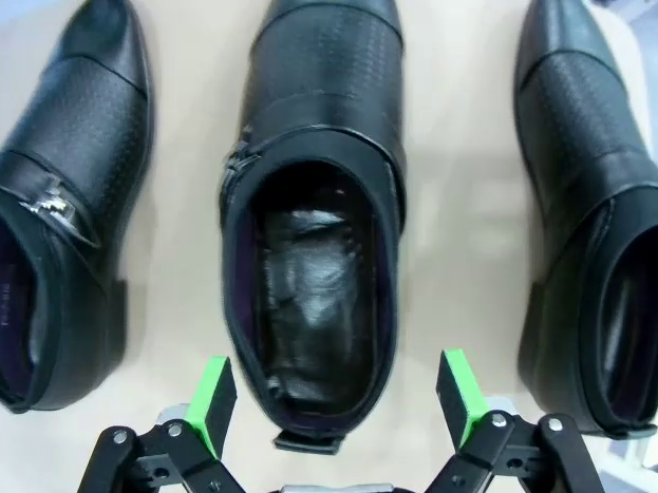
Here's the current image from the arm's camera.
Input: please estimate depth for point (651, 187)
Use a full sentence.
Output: The depth of point (651, 187) is 121 mm.
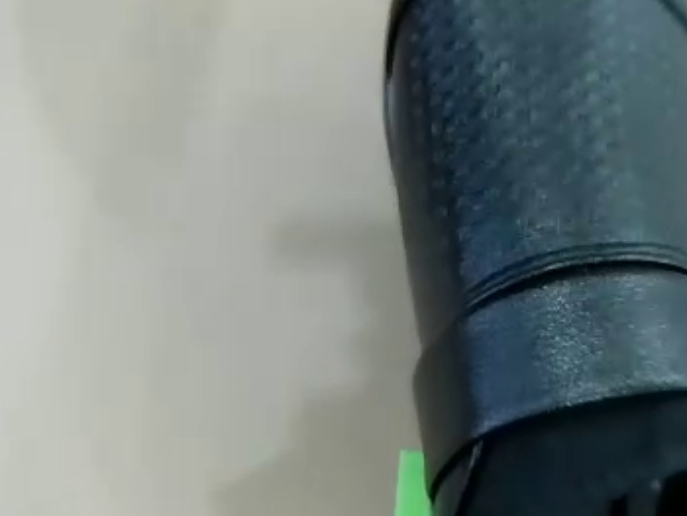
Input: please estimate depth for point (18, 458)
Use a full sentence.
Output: The depth of point (18, 458) is 230 mm.
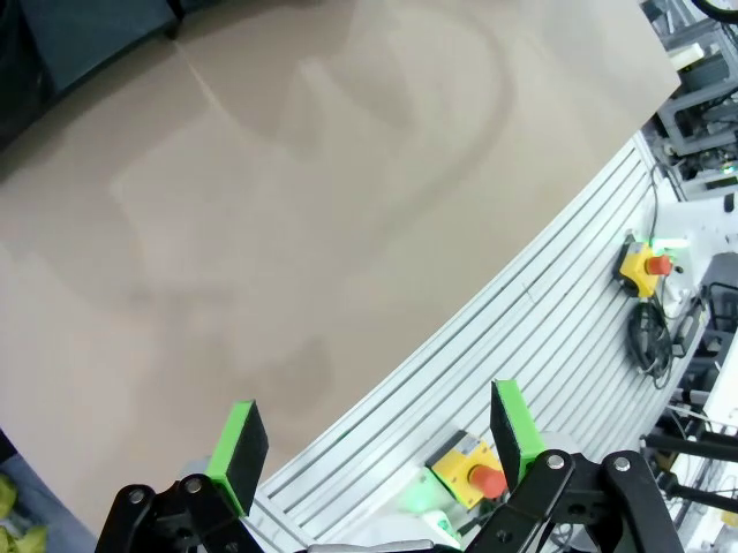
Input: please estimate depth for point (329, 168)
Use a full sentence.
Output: The depth of point (329, 168) is 362 mm.
